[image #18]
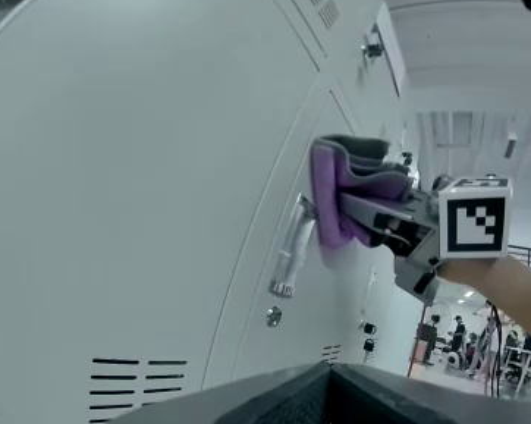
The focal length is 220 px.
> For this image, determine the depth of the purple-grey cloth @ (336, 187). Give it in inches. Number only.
9.9
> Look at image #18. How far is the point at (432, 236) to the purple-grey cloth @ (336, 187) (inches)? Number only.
4.7
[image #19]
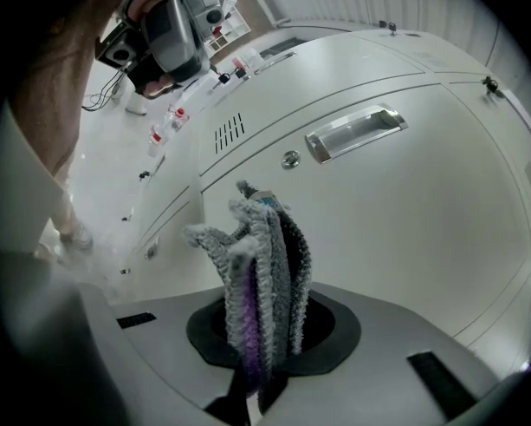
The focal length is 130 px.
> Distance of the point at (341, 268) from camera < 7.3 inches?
yes
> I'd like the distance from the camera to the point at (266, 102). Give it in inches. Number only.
6.8
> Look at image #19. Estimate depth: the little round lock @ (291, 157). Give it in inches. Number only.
5.1
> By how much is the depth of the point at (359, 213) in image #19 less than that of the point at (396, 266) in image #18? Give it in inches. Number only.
5.5
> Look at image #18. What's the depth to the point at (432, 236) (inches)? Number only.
6.7
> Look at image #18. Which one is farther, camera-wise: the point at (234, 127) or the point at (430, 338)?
point at (430, 338)
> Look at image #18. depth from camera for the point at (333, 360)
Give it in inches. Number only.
12.2
